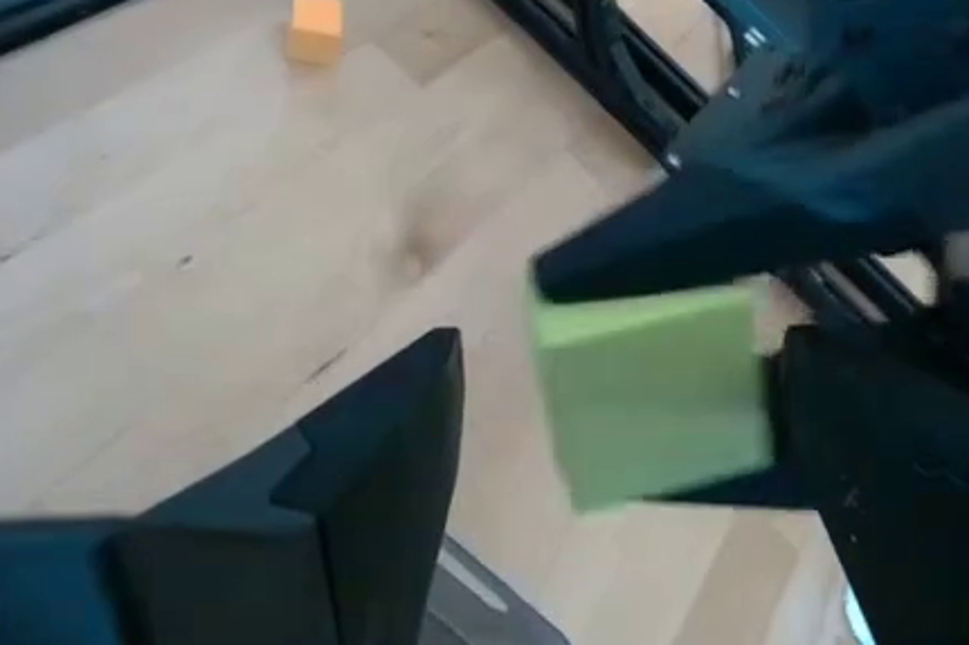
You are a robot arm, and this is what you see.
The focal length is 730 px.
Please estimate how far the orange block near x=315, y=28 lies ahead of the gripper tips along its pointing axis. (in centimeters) About 35.9 cm, forward only.
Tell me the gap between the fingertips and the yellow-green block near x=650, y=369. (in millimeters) Approximately 5 mm.
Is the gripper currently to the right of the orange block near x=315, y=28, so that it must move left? Yes.
